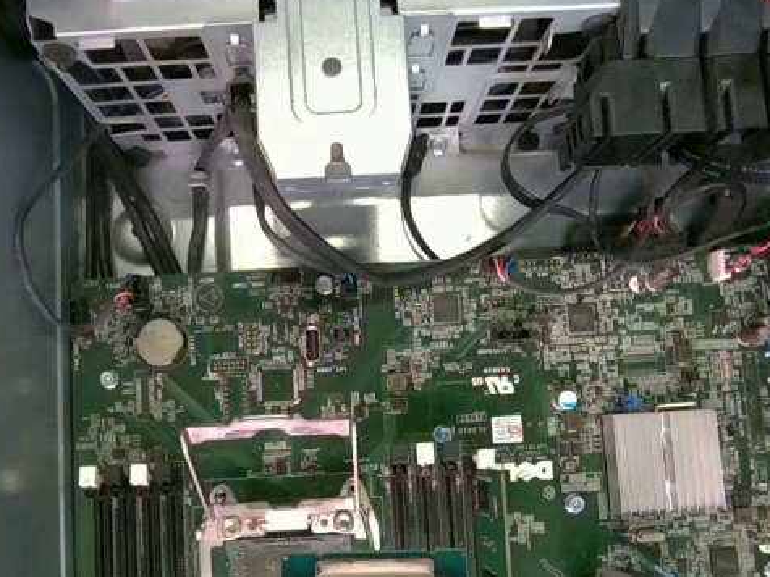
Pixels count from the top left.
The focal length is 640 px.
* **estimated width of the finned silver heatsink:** 45 mm
